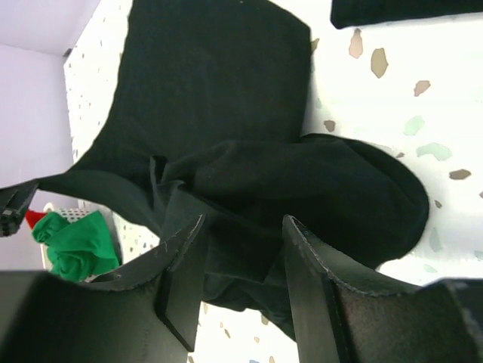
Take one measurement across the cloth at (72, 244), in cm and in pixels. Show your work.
Physical size ≈ 12.8 cm
Opposite edges: (46, 253), (109, 232)
Apparent size = √((109 − 46)² + (253 − 232)²) = 66 px
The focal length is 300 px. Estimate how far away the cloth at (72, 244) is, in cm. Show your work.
Distance = focal length × physical size ÷ apparent size = 300 × 12.8 ÷ 66 = 58.2 cm
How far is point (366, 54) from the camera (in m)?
0.20
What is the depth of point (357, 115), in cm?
21.4
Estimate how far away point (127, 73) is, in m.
0.49
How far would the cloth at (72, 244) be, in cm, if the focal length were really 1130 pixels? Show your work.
Distance = focal length × physical size ÷ apparent size = 1130 × 12.8 ÷ 66 = 219.2 cm
